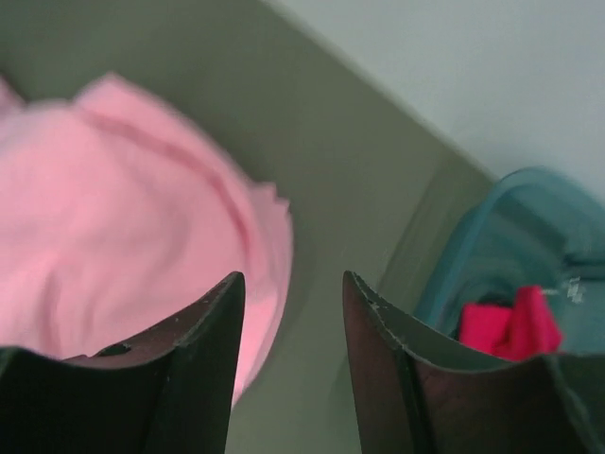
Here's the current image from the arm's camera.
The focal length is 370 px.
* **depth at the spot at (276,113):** 14.0 in
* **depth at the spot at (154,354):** 2.8 in
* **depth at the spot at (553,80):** 11.6 in
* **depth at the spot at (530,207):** 16.9 in
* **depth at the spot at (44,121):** 10.5 in
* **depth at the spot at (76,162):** 10.5 in
